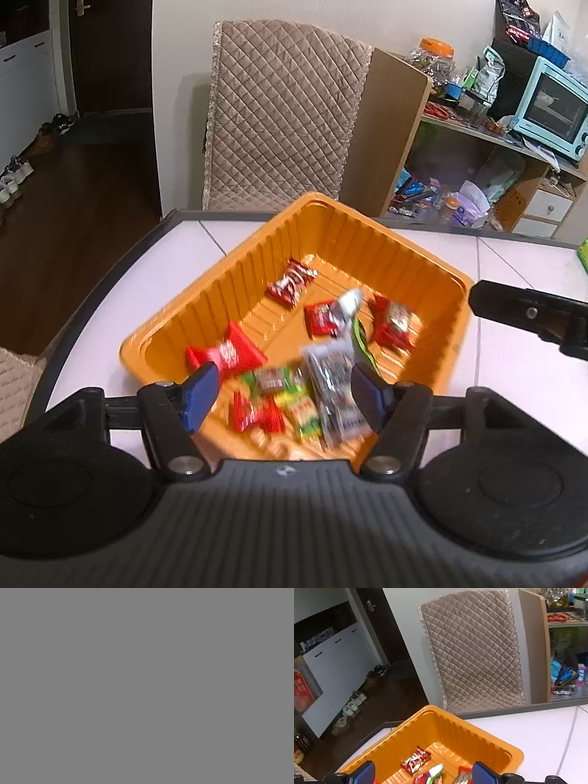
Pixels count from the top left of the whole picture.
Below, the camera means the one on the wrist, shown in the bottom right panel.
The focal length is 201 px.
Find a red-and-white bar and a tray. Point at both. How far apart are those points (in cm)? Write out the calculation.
Red-and-white bar: at (416, 761), depth ≈ 35.6 cm
Tray: at (477, 731), depth ≈ 28.9 cm
Offset across the image ≈ 10.9 cm
Depth offset = 35.6 - 28.9 = 6.7 cm
Total distance = √(offset across the image² + depth offset²) = √(10.9² + 6.7²) = 12.8 cm
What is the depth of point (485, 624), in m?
0.810
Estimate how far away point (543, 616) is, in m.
0.567
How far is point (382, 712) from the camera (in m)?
2.069
